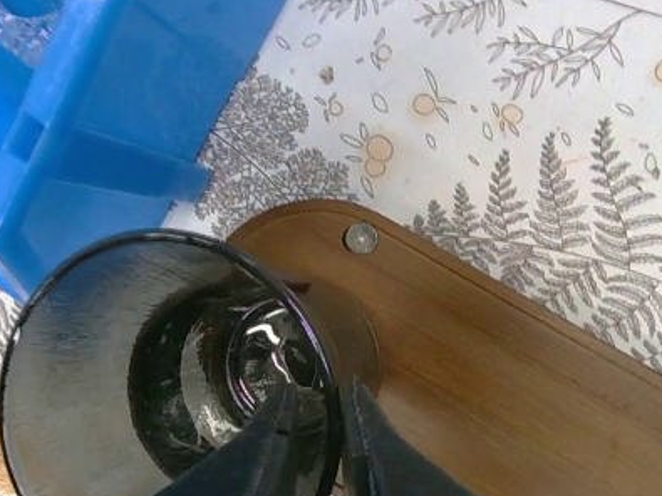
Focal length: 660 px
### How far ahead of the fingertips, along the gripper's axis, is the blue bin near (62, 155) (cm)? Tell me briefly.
7.0 centimetres in the pointing direction.

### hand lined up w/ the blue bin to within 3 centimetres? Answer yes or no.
No.

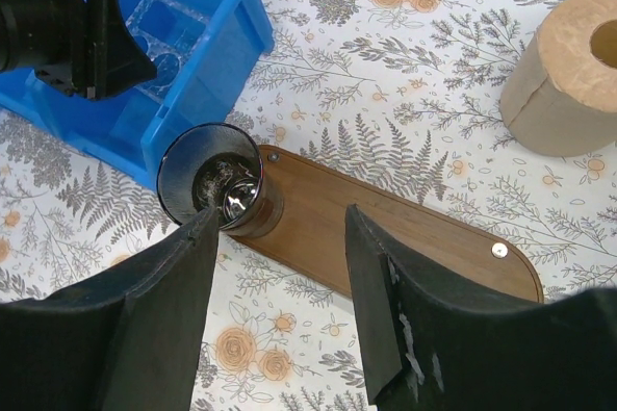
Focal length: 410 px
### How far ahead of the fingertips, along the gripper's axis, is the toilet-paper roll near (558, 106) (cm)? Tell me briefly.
14.8 centimetres in the pointing direction.

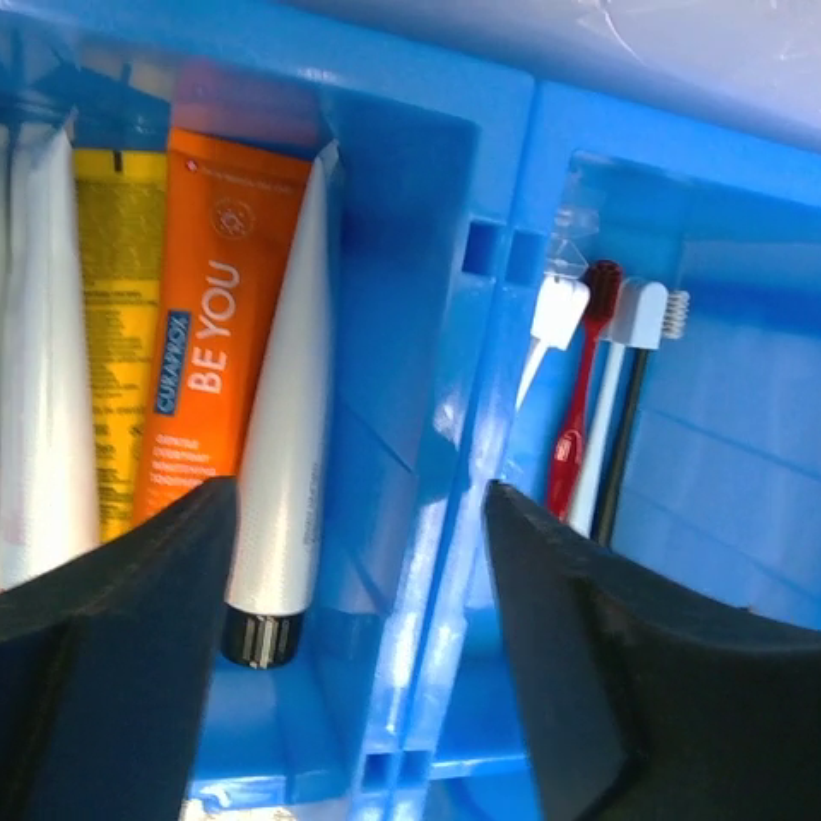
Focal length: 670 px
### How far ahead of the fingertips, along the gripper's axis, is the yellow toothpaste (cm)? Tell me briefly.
10.7 centimetres in the pointing direction.

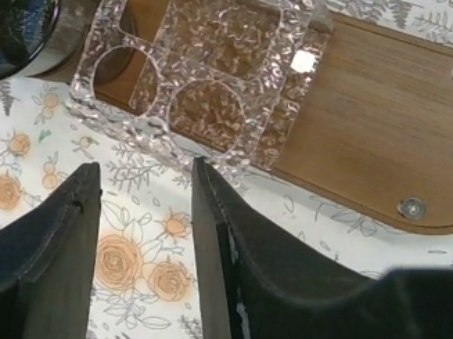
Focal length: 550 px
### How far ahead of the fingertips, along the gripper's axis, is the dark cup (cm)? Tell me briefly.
16.7 centimetres in the pointing direction.

